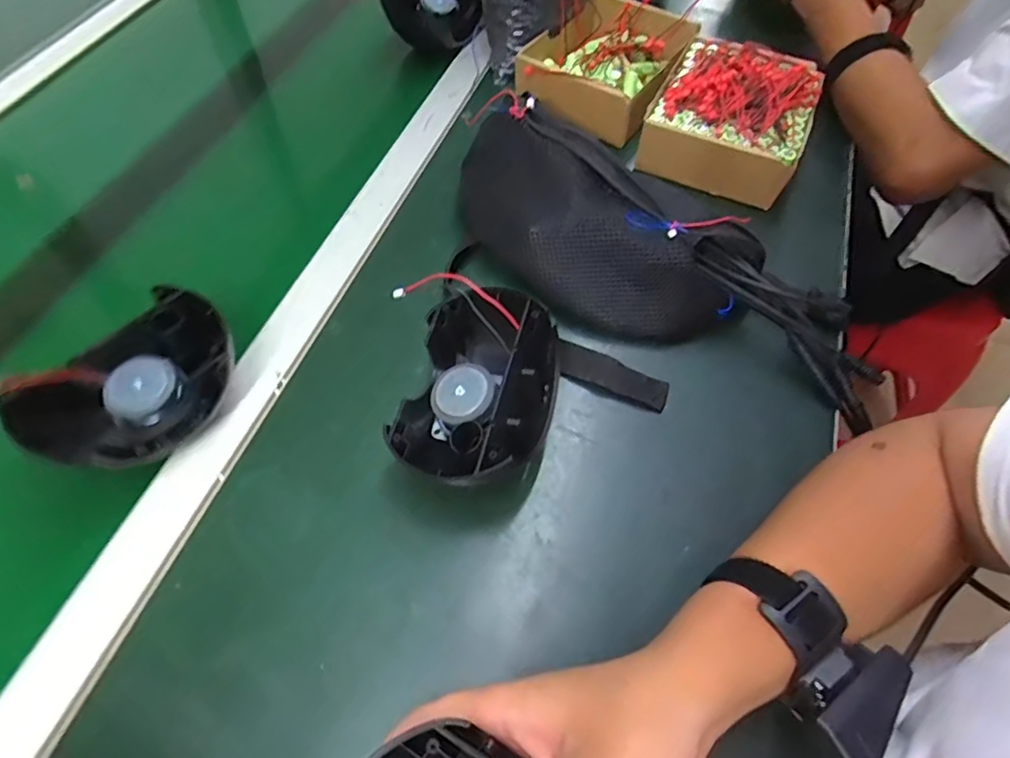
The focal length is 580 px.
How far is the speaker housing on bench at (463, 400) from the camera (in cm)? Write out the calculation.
Opposite edges: (521, 293), (443, 481)
True size ≈ 13.7 cm
Apparent size = √((521 − 443)² + (481 − 293)²) = 204 px
Distance = focal length × true size / apparent size = 580 × 13.7 / 204 = 39.0 cm
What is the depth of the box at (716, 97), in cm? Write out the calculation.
Opposite edges: (656, 94), (807, 142)
True size ≈ 14.5 cm
Apparent size = √((807 − 656)² + (142 − 94)²) = 158 px
Distance = focal length × true size / apparent size = 580 × 14.5 / 158 = 53.2 cm
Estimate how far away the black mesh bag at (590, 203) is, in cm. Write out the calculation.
Opposite edges: (465, 154), (724, 318)
True size ≈ 24.8 cm
Apparent size = √((724 − 465)² + (318 − 154)²) = 307 px
Distance = focal length × true size / apparent size = 580 × 24.8 / 307 = 46.9 cm
